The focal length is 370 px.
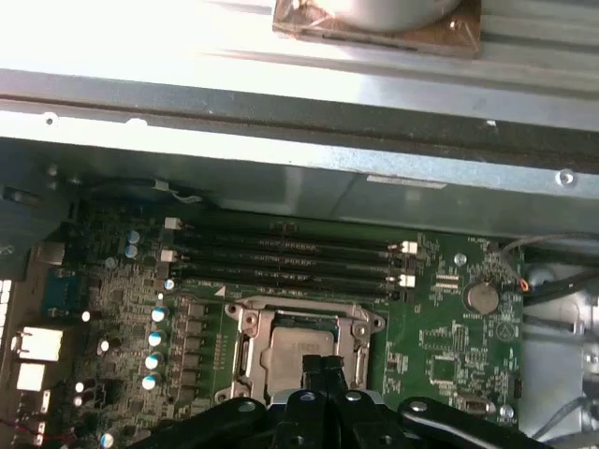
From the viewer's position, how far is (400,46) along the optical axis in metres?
0.28

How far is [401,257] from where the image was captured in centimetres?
23.4

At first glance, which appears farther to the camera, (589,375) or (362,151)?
(589,375)

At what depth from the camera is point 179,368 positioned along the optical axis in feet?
0.76

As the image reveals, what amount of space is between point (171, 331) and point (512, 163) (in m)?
0.21

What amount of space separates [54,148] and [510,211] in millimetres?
206

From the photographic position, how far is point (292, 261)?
0.24 metres

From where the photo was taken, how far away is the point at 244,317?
23.2 centimetres

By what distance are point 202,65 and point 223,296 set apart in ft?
0.58

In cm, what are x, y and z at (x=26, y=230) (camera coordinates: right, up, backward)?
(-13.0, -0.1, -17.7)

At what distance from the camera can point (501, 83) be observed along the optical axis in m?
0.29

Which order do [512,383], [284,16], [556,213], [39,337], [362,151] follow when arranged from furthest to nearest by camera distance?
1. [284,16]
2. [512,383]
3. [39,337]
4. [556,213]
5. [362,151]

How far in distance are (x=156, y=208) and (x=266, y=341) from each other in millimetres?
112

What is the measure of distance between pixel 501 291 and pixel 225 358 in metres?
0.18

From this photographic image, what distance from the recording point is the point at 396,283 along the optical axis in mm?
233

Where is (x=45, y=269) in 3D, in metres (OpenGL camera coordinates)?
(-0.153, -0.025, -0.224)

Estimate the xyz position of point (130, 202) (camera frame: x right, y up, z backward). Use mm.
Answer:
(-109, 17, -243)

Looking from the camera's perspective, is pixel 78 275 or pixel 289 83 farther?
pixel 289 83

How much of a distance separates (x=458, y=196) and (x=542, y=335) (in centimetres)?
16.7

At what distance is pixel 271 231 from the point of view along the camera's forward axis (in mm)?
244

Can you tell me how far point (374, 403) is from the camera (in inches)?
4.27

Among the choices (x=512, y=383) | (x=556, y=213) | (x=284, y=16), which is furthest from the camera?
(x=284, y=16)

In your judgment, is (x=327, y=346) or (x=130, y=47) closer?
(x=327, y=346)
